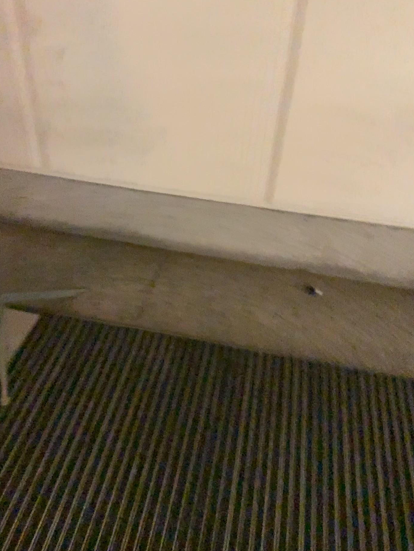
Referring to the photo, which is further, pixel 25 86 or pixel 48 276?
pixel 48 276

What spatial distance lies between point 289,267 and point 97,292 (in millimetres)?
810

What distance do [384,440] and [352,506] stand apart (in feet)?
0.81

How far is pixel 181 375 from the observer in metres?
1.64

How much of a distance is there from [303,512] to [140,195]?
4.21 feet

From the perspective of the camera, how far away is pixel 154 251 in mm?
2125

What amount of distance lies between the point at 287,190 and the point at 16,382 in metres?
1.18

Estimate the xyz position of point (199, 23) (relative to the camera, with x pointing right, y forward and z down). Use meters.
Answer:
(-0.02, 1.51, -0.79)

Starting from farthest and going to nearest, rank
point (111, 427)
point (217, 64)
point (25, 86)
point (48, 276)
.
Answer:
point (48, 276) > point (25, 86) > point (217, 64) > point (111, 427)

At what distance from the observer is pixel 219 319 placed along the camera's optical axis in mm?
1840

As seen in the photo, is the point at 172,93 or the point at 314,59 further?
the point at 172,93

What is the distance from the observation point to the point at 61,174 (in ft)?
6.42

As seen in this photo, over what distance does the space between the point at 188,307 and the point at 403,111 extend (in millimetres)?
1025

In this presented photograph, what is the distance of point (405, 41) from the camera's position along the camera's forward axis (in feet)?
4.75

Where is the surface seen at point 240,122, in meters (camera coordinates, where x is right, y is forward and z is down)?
(0.12, 1.70, -0.54)

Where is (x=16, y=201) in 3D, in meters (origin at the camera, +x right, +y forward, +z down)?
(-0.83, 2.10, -0.32)

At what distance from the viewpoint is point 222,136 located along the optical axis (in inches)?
68.9

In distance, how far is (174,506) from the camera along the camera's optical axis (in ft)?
4.33

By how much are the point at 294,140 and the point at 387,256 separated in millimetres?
637

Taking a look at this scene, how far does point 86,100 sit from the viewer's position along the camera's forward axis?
1727 millimetres

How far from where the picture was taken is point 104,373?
163cm

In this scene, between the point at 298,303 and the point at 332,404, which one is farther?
the point at 298,303

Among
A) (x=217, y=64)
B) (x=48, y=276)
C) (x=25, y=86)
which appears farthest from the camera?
(x=48, y=276)
